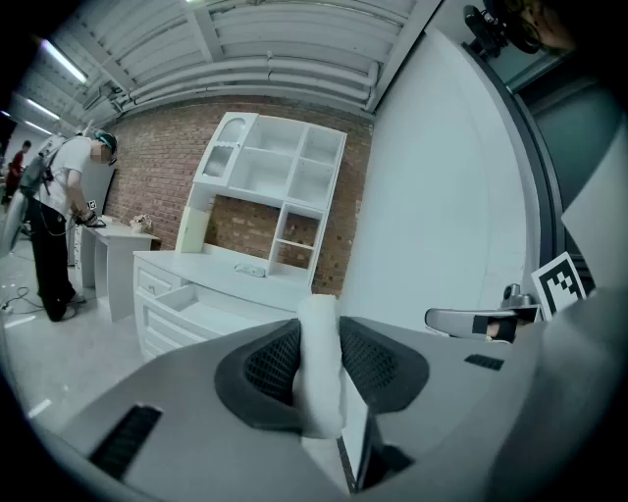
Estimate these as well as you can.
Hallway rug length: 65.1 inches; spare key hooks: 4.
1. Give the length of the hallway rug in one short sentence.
The hallway rug is 65.1 inches long.
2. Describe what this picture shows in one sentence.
A fisheye view from a gripper holding a white object shows a room with a white cabinet against a brick wall and a person standing at a white desk on the left.
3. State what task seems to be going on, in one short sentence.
The gripper is holding a white object near a cabinet with an open drawer, perhaps to put it away.
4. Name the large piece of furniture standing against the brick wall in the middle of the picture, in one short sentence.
It is a white cabinet with open shelves on top and drawers below.
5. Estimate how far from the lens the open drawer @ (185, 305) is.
502mm
